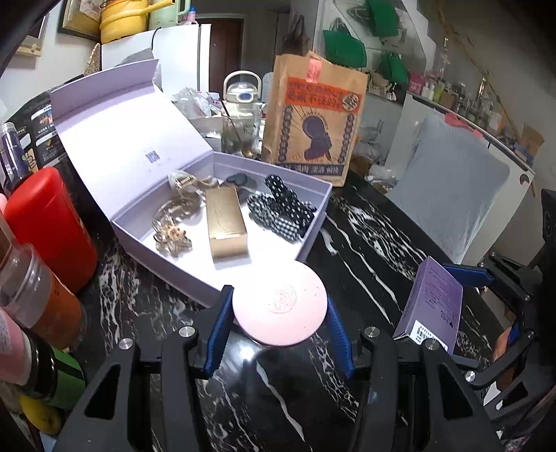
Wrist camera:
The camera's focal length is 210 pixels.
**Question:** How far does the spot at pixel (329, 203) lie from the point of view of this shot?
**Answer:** Maybe 36.8 centimeters.

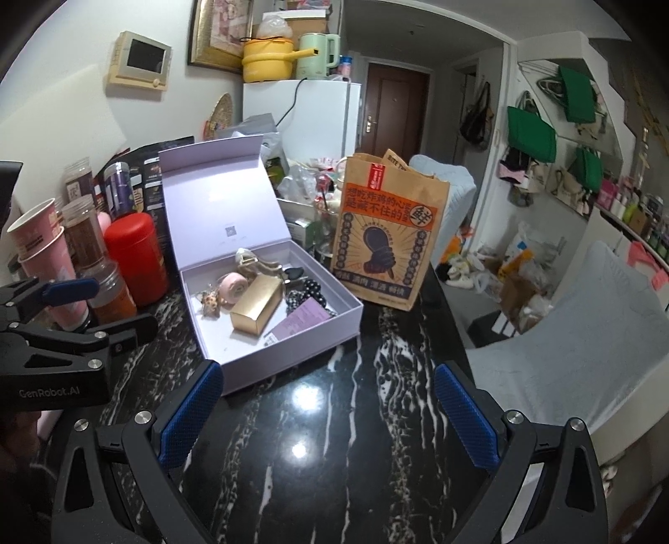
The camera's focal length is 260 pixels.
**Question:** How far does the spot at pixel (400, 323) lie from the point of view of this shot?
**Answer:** Maybe 41.5 centimeters.

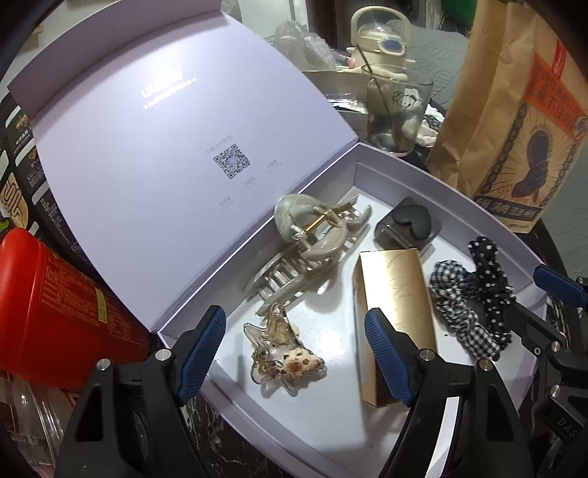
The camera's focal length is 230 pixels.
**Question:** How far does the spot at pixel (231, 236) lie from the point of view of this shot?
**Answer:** Maybe 13.4 centimeters.

